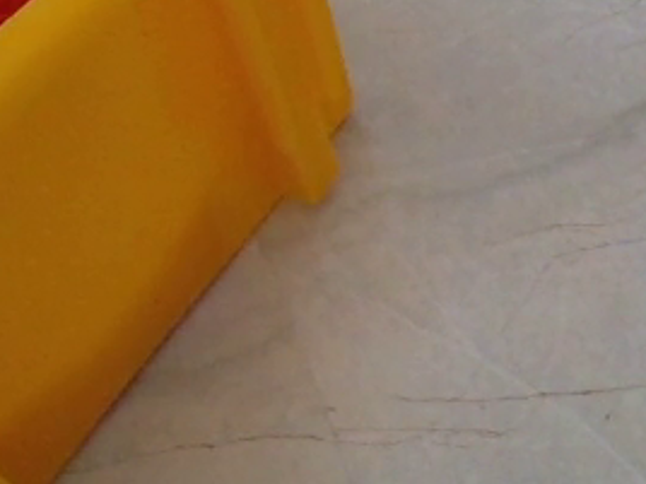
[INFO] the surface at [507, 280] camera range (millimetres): 180
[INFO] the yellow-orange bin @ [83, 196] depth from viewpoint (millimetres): 146
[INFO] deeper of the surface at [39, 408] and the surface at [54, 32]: surface at [39, 408]
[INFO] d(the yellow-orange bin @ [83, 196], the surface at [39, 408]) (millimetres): 38
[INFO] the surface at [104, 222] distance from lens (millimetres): 154
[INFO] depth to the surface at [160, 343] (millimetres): 185
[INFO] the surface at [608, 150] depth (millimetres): 192
